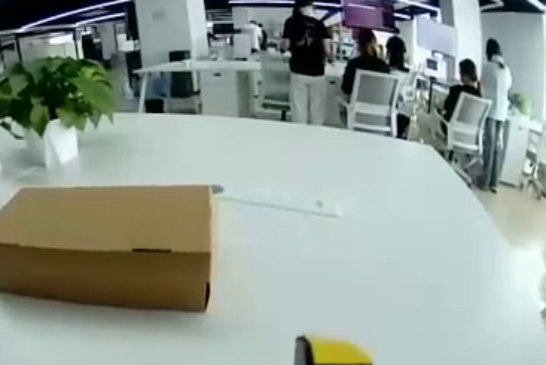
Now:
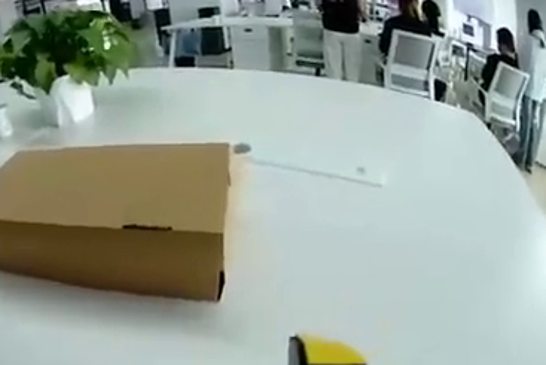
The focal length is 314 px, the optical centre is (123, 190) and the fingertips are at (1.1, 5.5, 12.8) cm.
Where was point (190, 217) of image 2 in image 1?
[186, 242]
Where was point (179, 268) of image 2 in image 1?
[177, 285]
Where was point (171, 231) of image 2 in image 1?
[171, 253]
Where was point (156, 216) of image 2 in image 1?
[155, 241]
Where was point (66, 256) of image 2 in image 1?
[77, 277]
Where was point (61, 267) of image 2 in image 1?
[70, 287]
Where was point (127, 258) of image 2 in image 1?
[130, 278]
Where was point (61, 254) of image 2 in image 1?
[73, 275]
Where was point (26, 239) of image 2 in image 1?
[42, 262]
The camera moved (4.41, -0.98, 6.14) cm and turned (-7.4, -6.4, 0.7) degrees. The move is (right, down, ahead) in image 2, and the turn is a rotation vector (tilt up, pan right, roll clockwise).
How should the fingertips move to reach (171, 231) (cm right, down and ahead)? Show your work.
Match in image 1: (171, 253)
Lens distortion: small
Corrected for the turn = (171, 253) rotated by (7.4, 6.4, -0.7) degrees = (207, 212)
Disparity in x = 207 - 171 = 36 px
Pixels from centre = 207 - 123 = 84 px
Depth = (focal length * move right - pixels from centre * move ahead) / disparity = (314 * 4.41 - 84 * 6.14) / 36 = (1384.74 - 515.76) / 36 = 868.98 / 36 = 24.1 cm
Right of the camera = (x - centre x) * depth / focal length = (171 - 123) * 24.1 / 314 = 3.7 cm
Down from the camera = (y - centre y) * depth / focal length = (231 - 190) * 24.1 / 314 = 3.1 cm
Offset = (right, down, depth) - fingertips = (3.7, 3.1, 24.1) - (1.1, 5.5, 12.8) = (2.6, -2.4, 11.3) cm
Between the fingers? no
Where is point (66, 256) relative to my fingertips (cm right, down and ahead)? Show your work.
Match in image 1: (77, 277)
Lens distortion: small
Corrected for the turn = (77, 277) rotated by (7.4, 6.4, -0.7) degrees = (114, 234)
Disparity in x = 114 - 66 = 48 px
Pixels from centre = 114 - 123 = -9 px
Depth = (focal length * move right - pixels from centre * move ahead) / disparity = (314 * 4.41 - (-9) * 6.14) / 48 = (1384.74 - (-55.26)) / 48 = 1440 / 48 = 30.0 cm
Right of the camera ~ -5.6 cm
Down from the camera ~ 6.6 cm
Offset = (right, down, depth) - fingertips = (-5.6, 6.6, 30.0) - (1.1, 5.5, 12.8) = (-6.7, 1.1, 17.2) cm
Between the fingers? no
